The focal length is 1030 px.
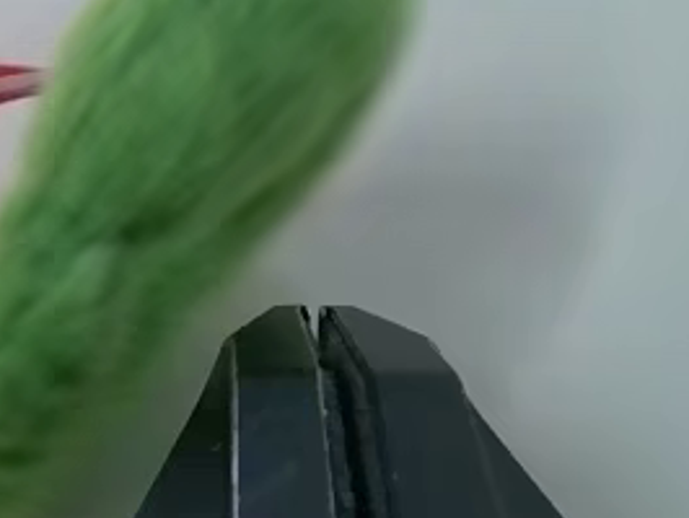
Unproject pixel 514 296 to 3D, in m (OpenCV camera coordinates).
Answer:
(0.020, 0.004, 0.124)

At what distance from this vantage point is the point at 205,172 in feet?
0.287

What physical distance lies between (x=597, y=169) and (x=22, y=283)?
0.077 m

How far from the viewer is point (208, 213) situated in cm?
8.9

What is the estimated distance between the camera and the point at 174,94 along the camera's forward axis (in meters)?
0.086

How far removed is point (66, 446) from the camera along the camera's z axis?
0.096 m

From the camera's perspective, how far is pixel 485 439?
0.239 ft

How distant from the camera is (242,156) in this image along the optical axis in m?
0.090

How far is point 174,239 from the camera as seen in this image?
0.288 feet

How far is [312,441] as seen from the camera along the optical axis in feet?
0.231

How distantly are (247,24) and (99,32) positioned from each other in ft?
0.042

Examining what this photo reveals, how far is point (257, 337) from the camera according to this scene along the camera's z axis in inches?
3.36

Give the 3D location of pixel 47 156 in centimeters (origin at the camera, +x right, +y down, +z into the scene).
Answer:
(-2.5, -0.9, 8.4)

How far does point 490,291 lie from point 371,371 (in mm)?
48

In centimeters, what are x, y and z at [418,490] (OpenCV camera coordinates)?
(0.5, 1.5, 6.7)

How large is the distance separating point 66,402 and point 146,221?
0.067 feet
